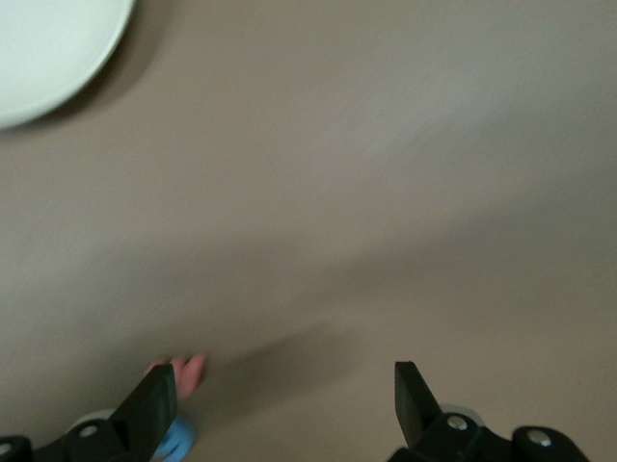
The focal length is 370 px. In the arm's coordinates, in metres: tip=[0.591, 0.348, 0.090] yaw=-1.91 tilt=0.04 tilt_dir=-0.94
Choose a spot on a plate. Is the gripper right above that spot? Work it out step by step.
Plate: at (56, 42)
Going straight down, the gripper lands at: (291, 307)
Offset right in the image: about -0.140 m
Offset up in the image: about 0.172 m
Image right, in the arm's axes = (cos(yaw), sin(yaw)) = (cos(-1.91), sin(-1.91)) = (-0.333, -0.943)
Image up, in the arm's axes = (-sin(yaw), cos(yaw)) = (0.943, -0.333)
Move = offset right * image right + offset up * image up = -0.140 * (-0.333, -0.943) + 0.172 * (0.943, -0.333) = (0.209, 0.075) m
New position = tip + move = (0.591, 0.348) + (0.209, 0.075) = (0.800, 0.423) m
Length of the move = sqrt(0.209^2 + 0.075^2) = 0.222 m
Lined up (within 0.02 m)? 0.222 >= 0.02, so no
